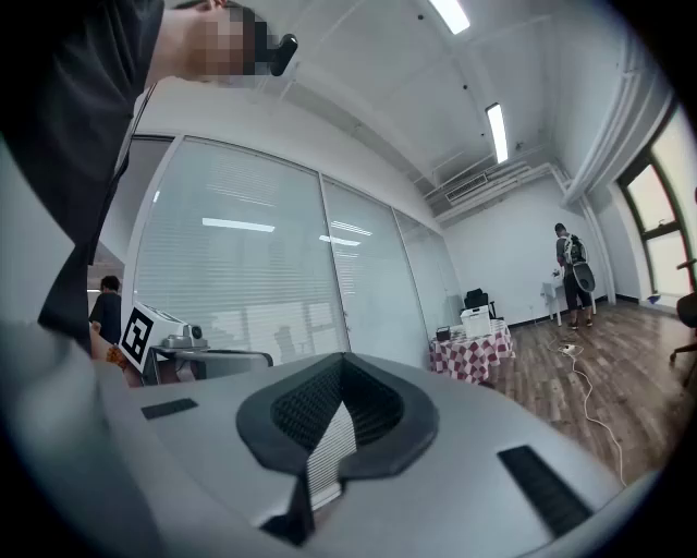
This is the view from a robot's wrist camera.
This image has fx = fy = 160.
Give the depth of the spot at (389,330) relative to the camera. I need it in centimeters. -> roughly 130.9 cm
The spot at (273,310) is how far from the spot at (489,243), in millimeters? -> roughly 4129 mm
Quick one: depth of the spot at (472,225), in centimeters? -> roughly 314.9 cm
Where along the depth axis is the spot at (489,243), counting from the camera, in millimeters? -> roughly 2869 mm
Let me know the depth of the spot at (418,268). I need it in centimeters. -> roughly 202.2 cm
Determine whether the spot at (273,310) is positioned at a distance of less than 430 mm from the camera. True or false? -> false
